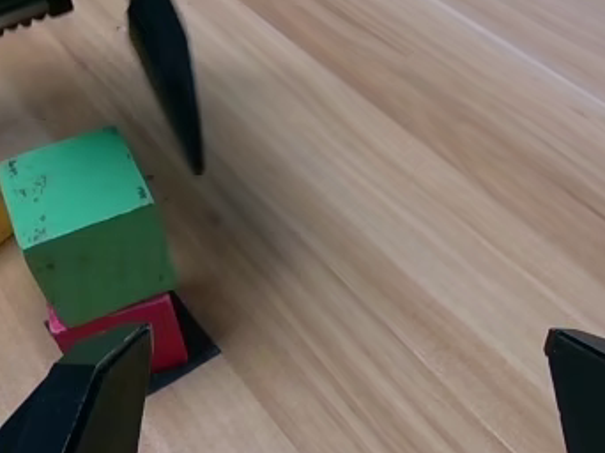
[request] Suppose a haze effect is added that grows stronger toward the bottom of the picture; which of the green block near (82, 209) or the red block near (165, 347) looks hazier?
Options: the red block | the green block
[reply] the red block
[request] With col = int(2 * x / width), which index would the green block near (82, 209) get, column 0 or column 1?
Options: column 0 | column 1
[reply] column 0
